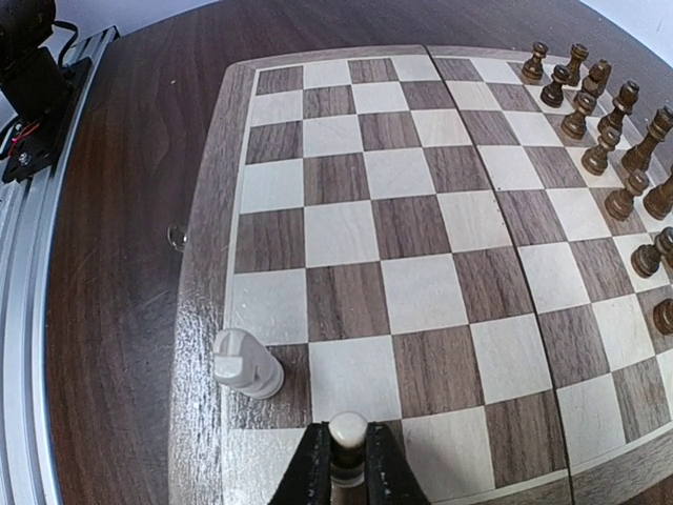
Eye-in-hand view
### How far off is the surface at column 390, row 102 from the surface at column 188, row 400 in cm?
18.0

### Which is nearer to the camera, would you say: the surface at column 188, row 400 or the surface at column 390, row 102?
surface at column 188, row 400

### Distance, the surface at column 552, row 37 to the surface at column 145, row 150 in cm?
41.5

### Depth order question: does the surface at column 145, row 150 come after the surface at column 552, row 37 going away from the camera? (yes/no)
No

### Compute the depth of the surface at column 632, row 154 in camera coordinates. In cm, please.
15.6

